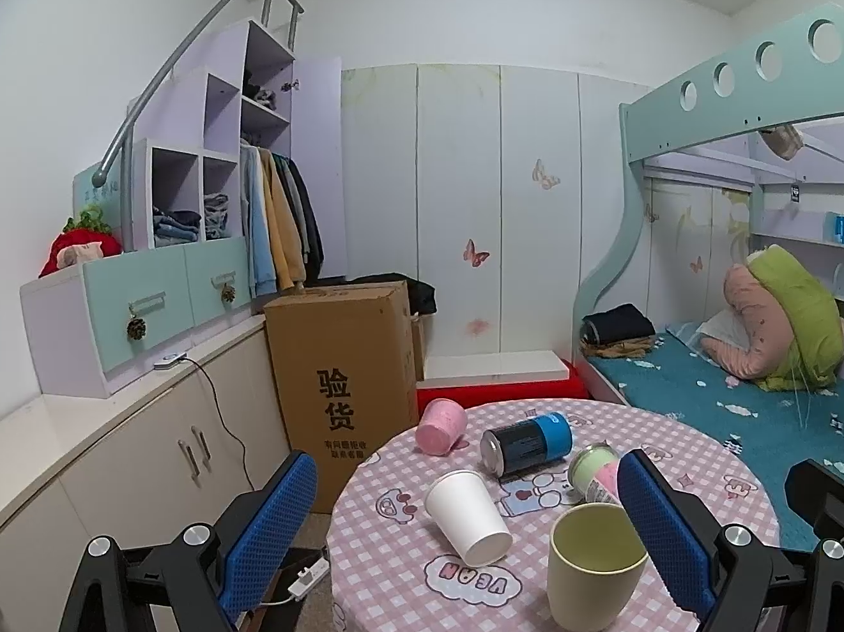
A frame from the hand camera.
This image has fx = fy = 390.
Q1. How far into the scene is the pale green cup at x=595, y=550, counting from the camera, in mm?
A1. 292 mm

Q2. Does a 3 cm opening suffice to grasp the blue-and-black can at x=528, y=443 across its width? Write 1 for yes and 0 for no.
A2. 0

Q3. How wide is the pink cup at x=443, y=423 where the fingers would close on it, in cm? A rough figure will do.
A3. 6 cm

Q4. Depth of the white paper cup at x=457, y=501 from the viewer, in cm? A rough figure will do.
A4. 37 cm

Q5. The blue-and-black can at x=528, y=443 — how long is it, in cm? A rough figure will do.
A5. 13 cm

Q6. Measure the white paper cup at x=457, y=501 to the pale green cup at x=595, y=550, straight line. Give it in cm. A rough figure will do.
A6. 15 cm

